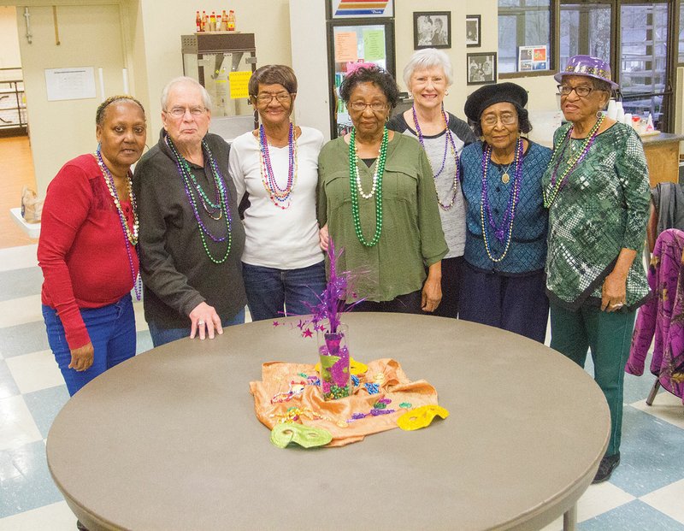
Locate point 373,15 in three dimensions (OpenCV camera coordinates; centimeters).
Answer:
(26, -206, 625)

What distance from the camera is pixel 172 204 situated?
2.55 metres

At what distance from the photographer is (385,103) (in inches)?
107

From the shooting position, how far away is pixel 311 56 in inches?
241

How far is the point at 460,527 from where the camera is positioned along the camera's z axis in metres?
1.40

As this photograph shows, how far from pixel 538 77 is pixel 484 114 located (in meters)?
6.07

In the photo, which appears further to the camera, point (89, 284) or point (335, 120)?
point (335, 120)

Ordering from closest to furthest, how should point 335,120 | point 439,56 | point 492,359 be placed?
point 492,359, point 439,56, point 335,120

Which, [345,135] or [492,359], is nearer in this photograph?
[492,359]

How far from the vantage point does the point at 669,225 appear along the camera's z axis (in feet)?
12.1

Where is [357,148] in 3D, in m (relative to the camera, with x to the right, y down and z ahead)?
(0.06, -0.43, 2.80)

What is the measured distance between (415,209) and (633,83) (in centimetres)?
828

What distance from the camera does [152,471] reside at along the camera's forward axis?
1629 mm

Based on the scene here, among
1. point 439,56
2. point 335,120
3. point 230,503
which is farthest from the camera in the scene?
point 335,120

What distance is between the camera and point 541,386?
1.98 metres

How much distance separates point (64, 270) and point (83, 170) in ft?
1.02

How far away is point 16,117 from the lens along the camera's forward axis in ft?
53.7

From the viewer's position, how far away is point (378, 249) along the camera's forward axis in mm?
2773

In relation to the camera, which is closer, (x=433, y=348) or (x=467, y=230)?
(x=433, y=348)

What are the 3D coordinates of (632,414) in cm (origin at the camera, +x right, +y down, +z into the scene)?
(131, 67, 342)

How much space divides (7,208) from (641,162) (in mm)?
8025

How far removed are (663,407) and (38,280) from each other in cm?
455

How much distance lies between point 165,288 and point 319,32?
4.03 meters
